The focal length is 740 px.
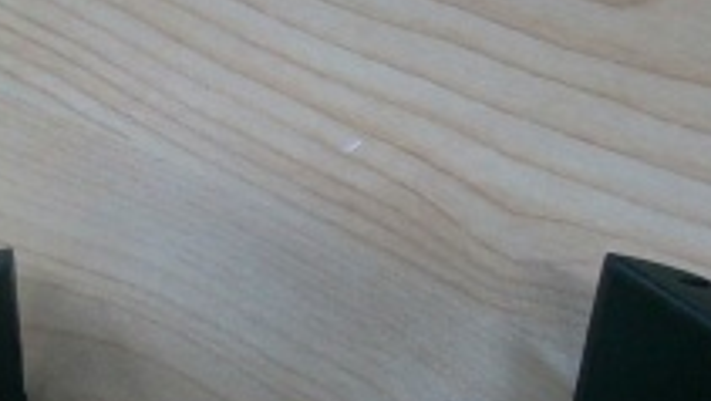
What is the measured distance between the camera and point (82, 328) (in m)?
0.10

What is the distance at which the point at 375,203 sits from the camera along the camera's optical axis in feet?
0.40

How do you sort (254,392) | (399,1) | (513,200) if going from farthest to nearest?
1. (399,1)
2. (513,200)
3. (254,392)

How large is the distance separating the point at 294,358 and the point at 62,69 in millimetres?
68

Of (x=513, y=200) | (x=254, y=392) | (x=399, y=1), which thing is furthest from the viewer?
(x=399, y=1)

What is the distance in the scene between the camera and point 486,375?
0.358 feet

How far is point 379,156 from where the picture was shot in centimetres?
12.7

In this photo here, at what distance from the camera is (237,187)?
0.12 metres

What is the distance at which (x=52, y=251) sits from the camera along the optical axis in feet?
0.36

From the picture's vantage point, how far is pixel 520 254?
0.397 feet

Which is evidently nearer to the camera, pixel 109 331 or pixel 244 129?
pixel 109 331

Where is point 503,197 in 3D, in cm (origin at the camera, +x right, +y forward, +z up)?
(2.3, 12.6, 0.0)

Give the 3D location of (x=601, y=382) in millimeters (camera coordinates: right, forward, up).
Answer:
(29, 92, -22)

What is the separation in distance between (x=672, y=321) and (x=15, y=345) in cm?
7.4

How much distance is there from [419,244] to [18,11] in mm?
87

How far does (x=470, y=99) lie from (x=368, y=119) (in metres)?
0.02

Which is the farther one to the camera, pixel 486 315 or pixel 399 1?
pixel 399 1

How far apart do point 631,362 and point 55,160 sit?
0.296ft

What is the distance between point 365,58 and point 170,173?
4.3 centimetres

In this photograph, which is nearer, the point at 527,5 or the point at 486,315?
the point at 486,315

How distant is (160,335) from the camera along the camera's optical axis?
105 millimetres

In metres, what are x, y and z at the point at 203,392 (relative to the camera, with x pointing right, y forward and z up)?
(-0.022, 0.101, -0.027)

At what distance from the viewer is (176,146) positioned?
0.12m
